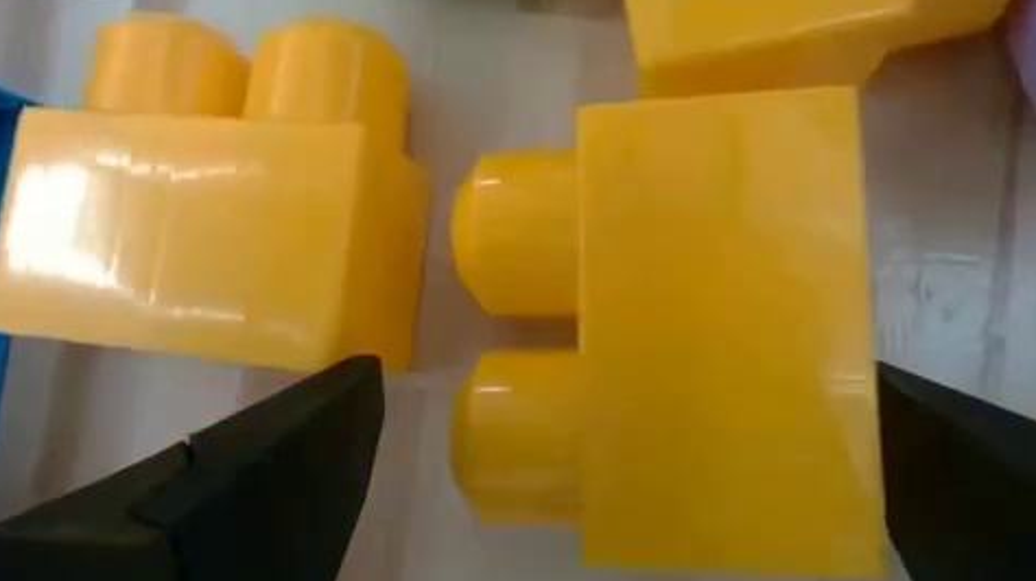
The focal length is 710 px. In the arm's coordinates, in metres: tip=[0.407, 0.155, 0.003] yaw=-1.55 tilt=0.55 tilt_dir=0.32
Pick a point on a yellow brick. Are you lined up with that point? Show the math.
Yellow brick: pixel (704, 337)
Where the gripper would land: (621, 384)
Error right in the picture ~ 0.013 m
Error up in the picture ~ 0.006 m
Picture right, in the arm's axes = (cos(yaw), sin(yaw)) = (cos(-1.55), sin(-1.55)) = (0.021, -1.000)
Picture up, in the arm's axes = (-sin(yaw), cos(yaw)) = (1.000, 0.021)
Move = error right * picture right + error up * picture up = 0.013 * (0.021, -1.000) + 0.006 * (1.000, 0.021) = (0.006, -0.013) m
Target = tip + move = (0.407, 0.155) + (0.006, -0.013) = (0.413, 0.142) m
Length of the move = sqrt(0.006**2 + (-0.013)**2) = 0.014 m
Lined up (within 0.02 m)? 0.014 < 0.02, so yes
